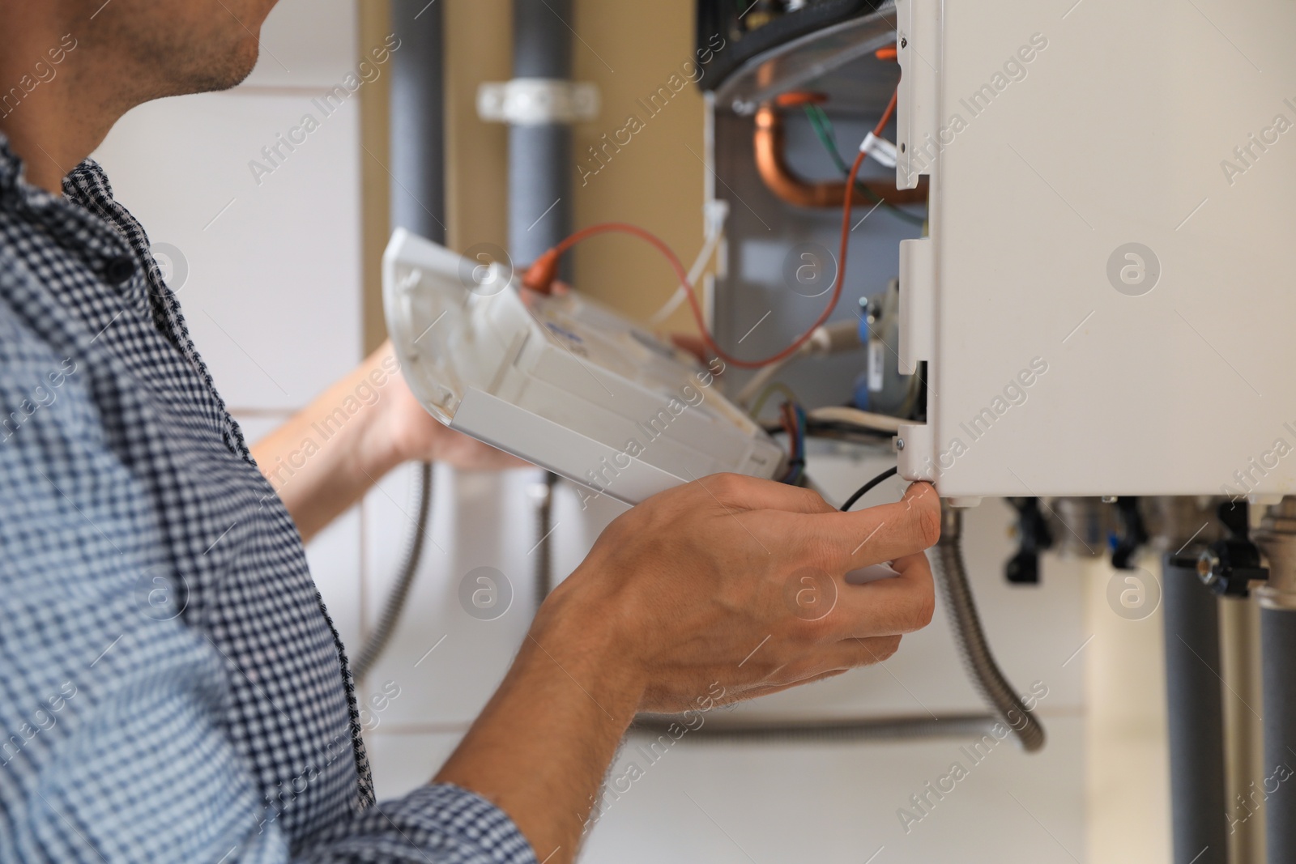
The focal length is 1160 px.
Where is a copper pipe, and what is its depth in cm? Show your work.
Pixel: (807, 188)
Opposite edges: (752, 142), (926, 202)
Size in pixels = √((926 − 752)² + (202 − 142)²) = 184 px
True size ≈ 10.4 cm
Depth = focal length × true size / size in pixels = 1160 × 10.4 / 184 = 65.6 cm
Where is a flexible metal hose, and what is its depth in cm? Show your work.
Pixel: (975, 636)
Opposite edges: (941, 509), (1027, 751)
Size in pixels = √((1027 − 941)² + (751 − 509)²) = 257 px
True size ≈ 12.8 cm
Depth = focal length × true size / size in pixels = 1160 × 12.8 / 257 = 57.8 cm
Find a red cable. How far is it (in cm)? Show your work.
Pixel: (551, 259)
Opposite edges: (528, 270), (844, 280)
Size in pixels = √((844 − 528)² + (280 − 270)²) = 316 px
True size ≈ 16.0 cm
Depth = focal length × true size / size in pixels = 1160 × 16.0 / 316 = 58.7 cm
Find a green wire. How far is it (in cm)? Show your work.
Pixel: (844, 168)
Opposite edges: (805, 106), (920, 227)
Size in pixels = √((920 − 805)² + (227 − 106)²) = 167 px
True size ≈ 9.5 cm
Depth = focal length × true size / size in pixels = 1160 × 9.5 / 167 = 66.0 cm
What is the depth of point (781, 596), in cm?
39.0
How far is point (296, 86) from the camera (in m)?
0.63
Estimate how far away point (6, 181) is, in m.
0.33
